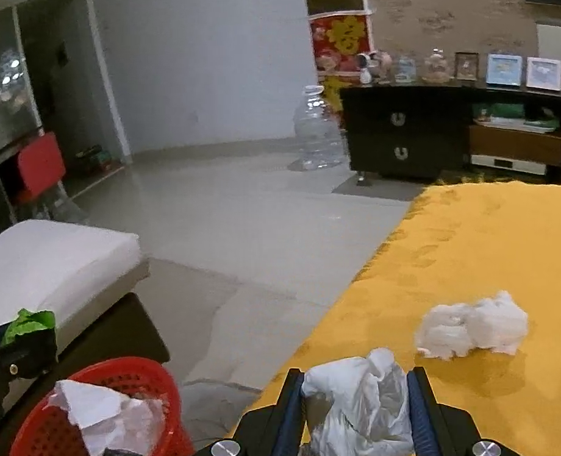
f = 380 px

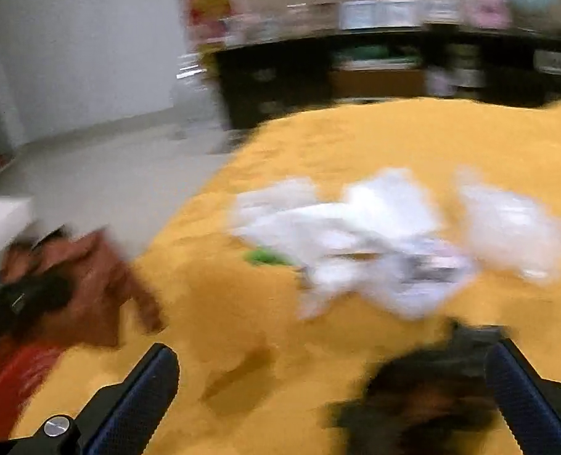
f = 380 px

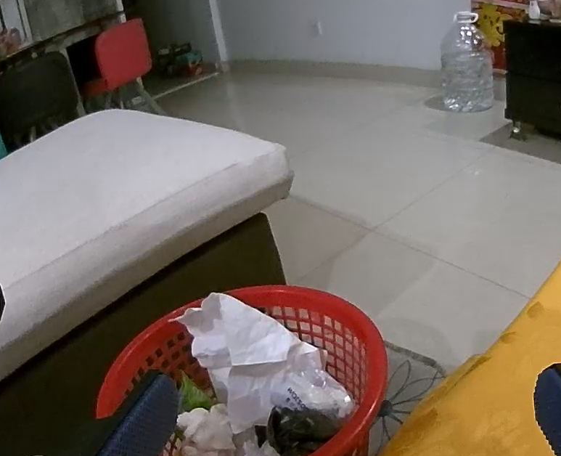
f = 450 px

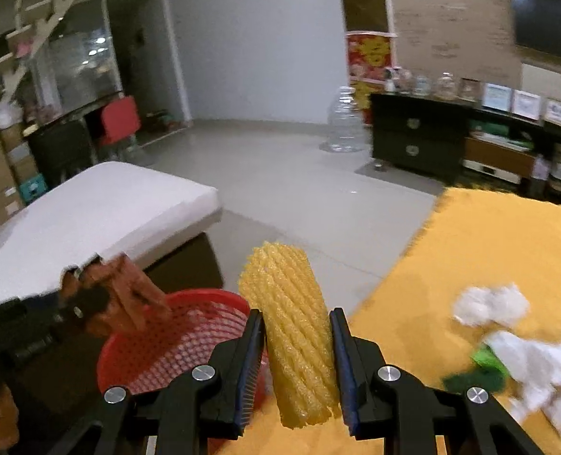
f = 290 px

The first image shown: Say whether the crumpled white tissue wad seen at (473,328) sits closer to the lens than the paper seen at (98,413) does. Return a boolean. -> True
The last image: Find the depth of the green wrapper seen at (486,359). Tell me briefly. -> Somewhere near 20.6 centimetres.
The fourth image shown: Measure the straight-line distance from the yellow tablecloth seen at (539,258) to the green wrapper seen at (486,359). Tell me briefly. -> About 24.5 centimetres, straight-line.
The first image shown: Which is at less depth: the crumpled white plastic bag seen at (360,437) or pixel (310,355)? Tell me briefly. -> Should be the crumpled white plastic bag seen at (360,437).
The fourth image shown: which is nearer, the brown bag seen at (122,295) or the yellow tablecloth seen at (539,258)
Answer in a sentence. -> The brown bag is closest.
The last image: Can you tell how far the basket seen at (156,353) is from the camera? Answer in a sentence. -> The camera is 36.7 centimetres from the basket seen at (156,353).
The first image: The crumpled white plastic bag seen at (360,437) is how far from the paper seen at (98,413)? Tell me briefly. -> Somewhere around 30.0 centimetres.
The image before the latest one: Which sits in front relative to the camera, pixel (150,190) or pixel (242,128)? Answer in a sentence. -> Pixel (150,190) is closest.
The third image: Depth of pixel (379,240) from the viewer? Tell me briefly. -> 110.4 centimetres from the camera.
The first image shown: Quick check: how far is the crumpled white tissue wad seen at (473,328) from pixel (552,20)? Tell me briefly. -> roughly 160.3 centimetres
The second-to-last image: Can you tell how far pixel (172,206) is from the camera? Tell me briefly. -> Looks like 55.7 centimetres.
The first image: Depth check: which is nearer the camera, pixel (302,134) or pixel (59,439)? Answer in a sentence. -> Pixel (59,439) is closer.
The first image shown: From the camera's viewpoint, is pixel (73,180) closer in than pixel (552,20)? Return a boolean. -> False
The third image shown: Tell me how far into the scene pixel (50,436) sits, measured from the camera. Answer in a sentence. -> It's roughly 53.4 centimetres from the lens.
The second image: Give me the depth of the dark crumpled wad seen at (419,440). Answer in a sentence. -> That's 13.5 centimetres.
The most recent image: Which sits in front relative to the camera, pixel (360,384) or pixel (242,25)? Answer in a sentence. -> The nearer one is pixel (360,384).
